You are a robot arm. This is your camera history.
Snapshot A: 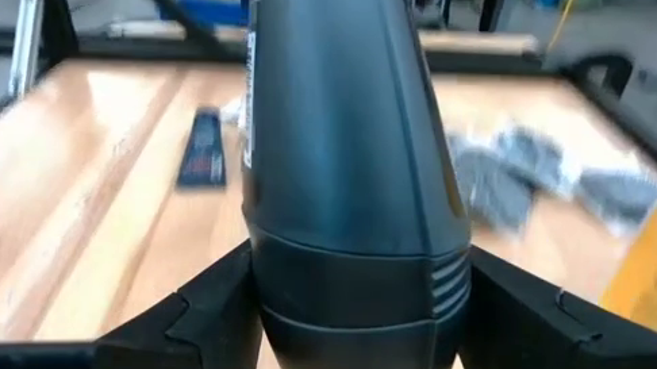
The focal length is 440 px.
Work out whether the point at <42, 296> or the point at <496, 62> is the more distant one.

the point at <496, 62>

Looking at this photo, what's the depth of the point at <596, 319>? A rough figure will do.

66 millimetres

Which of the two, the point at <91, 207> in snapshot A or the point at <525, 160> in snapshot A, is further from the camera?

the point at <525, 160> in snapshot A

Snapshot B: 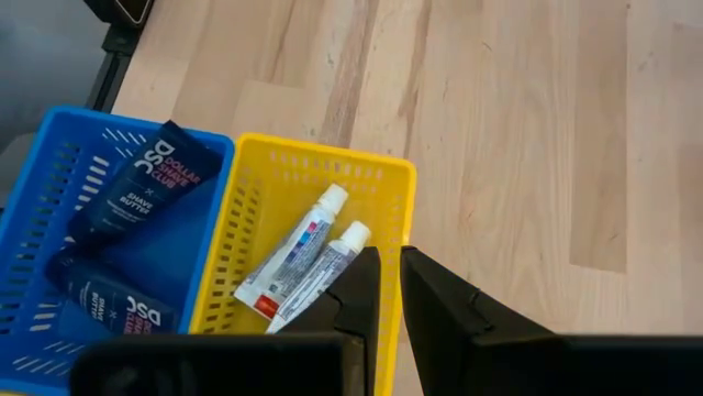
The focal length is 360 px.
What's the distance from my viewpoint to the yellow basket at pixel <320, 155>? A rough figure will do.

222 millimetres

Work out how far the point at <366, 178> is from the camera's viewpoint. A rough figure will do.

241 millimetres

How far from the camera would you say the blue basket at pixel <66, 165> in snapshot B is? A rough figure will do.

221 millimetres

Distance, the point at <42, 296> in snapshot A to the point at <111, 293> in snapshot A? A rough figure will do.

46 millimetres

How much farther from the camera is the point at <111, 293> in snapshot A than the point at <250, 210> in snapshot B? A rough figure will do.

50 millimetres

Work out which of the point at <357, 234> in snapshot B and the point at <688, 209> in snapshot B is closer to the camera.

the point at <357, 234> in snapshot B

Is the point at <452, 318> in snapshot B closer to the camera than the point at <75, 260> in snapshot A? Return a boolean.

true

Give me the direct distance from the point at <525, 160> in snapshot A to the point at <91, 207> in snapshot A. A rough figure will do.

396 millimetres

